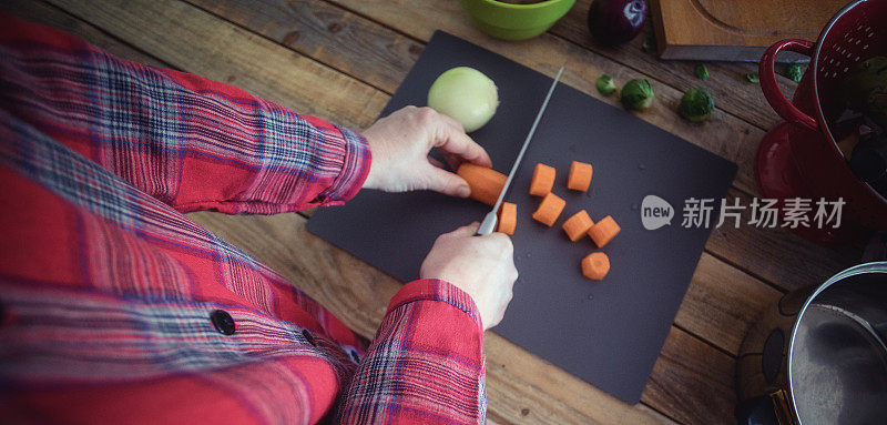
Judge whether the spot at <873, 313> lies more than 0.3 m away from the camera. Yes
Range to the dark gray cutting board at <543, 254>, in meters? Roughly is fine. 0.61 m
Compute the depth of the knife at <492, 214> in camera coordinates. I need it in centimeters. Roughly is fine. 57 cm
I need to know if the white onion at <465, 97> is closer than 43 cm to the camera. No
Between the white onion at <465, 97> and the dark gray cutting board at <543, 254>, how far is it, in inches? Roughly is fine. 8 in
